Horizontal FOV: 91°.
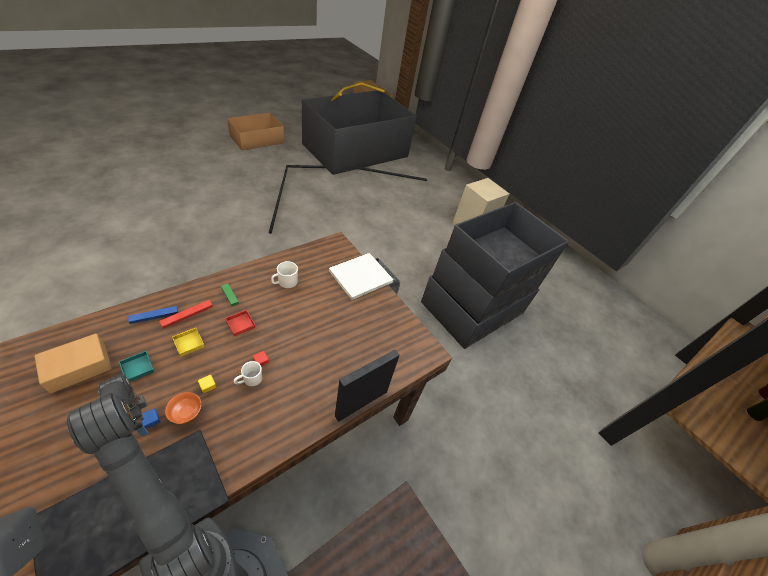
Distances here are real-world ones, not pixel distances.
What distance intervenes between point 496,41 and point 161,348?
3.63 metres

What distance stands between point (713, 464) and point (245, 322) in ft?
9.98

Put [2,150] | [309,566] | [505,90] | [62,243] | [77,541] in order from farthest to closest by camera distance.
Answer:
1. [2,150]
2. [505,90]
3. [62,243]
4. [309,566]
5. [77,541]

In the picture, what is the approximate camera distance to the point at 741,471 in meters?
1.87

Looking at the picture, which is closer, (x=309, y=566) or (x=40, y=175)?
(x=309, y=566)

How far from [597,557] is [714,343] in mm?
1540

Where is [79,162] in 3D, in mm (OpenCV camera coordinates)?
(-2854, -1176, 3524)

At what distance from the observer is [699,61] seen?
2.36 m

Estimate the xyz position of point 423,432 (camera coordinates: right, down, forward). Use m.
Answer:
(0.242, 0.885, 2.302)

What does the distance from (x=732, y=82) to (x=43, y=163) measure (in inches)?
210.52

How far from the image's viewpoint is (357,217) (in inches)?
141.92

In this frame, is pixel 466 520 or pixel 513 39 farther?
pixel 513 39

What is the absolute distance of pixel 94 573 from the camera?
106.9 cm

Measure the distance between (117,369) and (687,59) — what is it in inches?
141.52

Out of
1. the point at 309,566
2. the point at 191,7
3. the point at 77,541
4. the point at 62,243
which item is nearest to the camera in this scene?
the point at 77,541

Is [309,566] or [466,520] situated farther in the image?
[466,520]

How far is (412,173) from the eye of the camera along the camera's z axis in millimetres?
4290

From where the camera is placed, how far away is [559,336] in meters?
2.99

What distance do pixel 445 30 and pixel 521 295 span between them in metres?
2.82

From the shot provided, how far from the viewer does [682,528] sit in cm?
213.5

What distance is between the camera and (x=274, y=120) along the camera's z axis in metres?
4.30

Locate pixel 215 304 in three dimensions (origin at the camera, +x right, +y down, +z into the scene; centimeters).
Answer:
(-78.7, 7.7, 175.7)

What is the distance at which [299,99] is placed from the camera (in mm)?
5125
